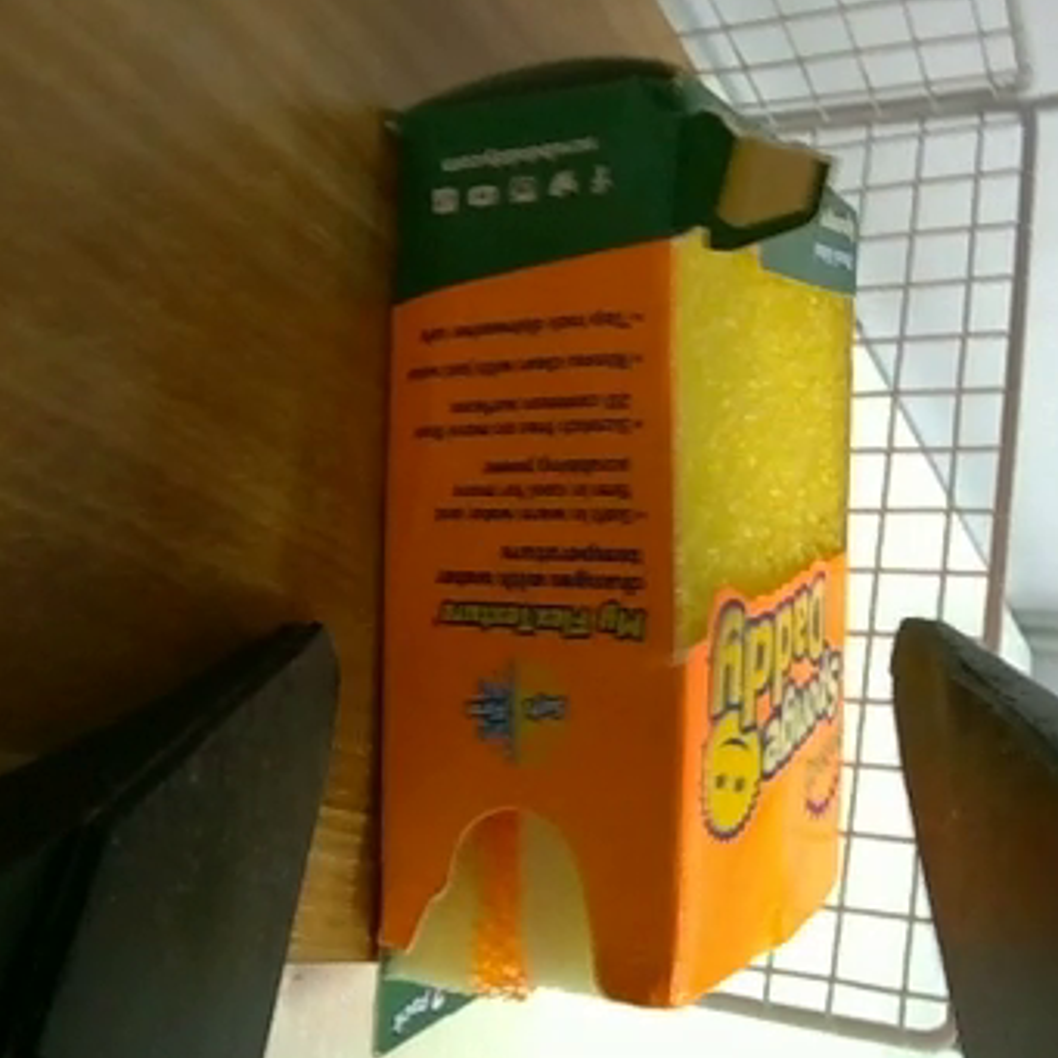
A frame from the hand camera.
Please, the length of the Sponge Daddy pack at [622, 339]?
119 millimeters.

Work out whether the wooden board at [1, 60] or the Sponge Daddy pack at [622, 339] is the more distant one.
The Sponge Daddy pack.

